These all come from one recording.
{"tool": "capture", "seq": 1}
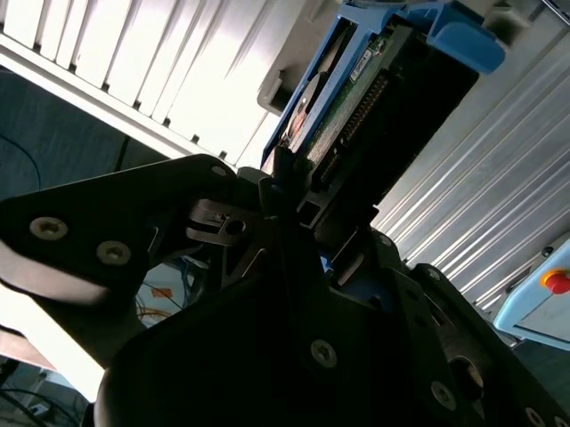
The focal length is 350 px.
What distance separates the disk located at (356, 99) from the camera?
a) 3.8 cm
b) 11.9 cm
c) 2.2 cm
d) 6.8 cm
b
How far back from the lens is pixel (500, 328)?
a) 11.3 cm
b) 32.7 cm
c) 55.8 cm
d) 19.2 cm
c
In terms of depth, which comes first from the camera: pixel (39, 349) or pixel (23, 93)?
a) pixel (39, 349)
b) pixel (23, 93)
a
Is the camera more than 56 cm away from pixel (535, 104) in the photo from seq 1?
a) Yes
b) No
b
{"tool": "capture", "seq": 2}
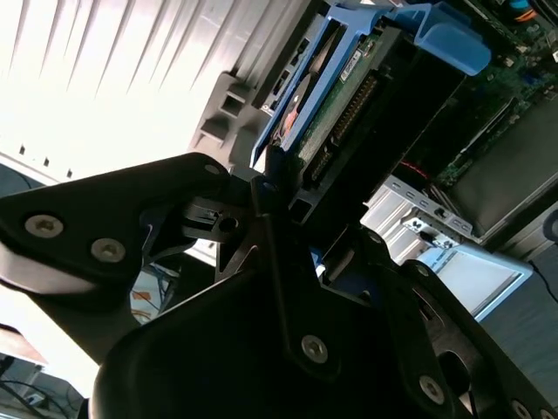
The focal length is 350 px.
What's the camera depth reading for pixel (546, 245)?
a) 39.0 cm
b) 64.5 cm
b
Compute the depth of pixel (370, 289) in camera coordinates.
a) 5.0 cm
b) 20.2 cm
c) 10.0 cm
c
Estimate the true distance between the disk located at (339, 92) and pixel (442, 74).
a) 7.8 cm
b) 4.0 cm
b
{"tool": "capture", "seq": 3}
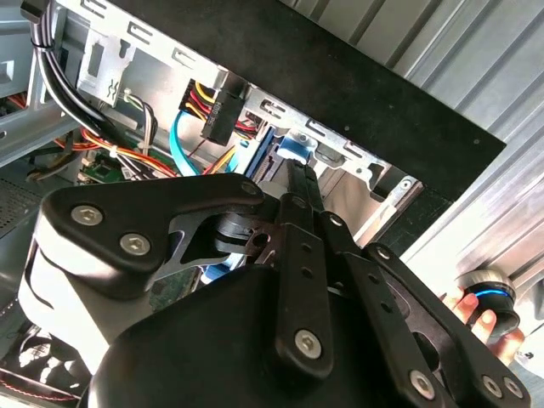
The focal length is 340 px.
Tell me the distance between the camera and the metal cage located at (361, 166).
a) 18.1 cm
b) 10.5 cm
a
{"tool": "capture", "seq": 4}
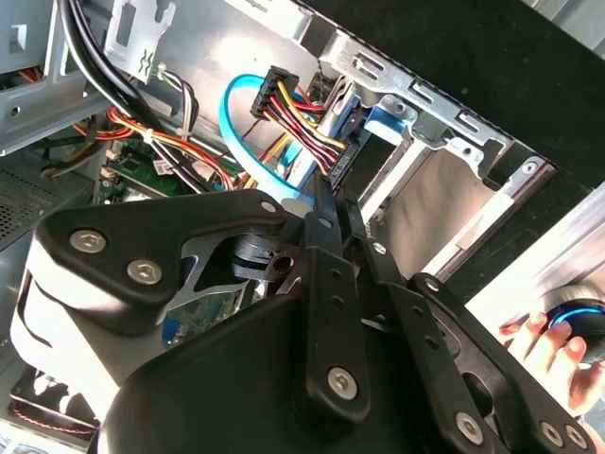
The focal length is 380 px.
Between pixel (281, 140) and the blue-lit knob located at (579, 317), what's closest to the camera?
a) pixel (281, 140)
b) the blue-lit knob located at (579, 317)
a
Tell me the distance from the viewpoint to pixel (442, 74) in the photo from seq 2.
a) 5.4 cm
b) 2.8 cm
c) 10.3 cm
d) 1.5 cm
c
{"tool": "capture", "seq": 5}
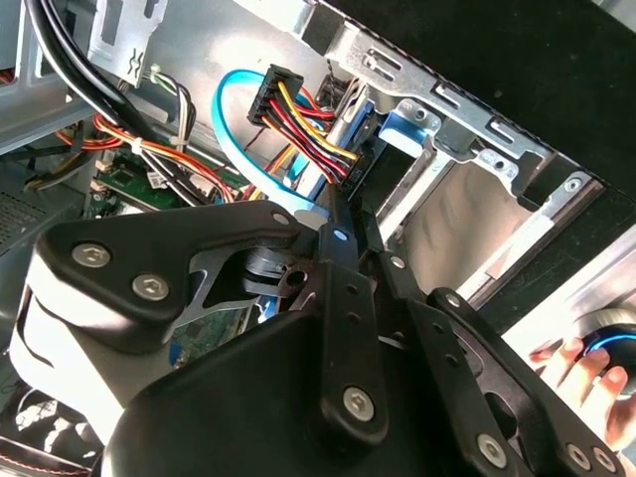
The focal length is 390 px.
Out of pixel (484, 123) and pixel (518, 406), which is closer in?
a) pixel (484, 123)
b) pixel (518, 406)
b
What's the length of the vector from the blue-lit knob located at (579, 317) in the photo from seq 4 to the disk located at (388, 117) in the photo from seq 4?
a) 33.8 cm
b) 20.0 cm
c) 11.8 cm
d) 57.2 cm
a
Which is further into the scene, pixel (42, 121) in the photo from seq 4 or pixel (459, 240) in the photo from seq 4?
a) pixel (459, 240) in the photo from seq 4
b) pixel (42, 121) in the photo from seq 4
b
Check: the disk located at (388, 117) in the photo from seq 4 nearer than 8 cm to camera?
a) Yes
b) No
b
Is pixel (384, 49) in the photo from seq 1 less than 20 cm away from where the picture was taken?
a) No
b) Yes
b
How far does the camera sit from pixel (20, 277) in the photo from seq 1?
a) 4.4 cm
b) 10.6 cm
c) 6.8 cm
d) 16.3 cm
c
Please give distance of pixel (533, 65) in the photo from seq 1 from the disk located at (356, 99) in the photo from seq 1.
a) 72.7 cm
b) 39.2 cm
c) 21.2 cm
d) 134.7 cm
b
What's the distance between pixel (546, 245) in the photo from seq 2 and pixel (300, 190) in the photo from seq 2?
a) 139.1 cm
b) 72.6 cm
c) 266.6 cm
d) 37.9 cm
b
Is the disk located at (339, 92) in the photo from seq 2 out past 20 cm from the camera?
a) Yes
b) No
b
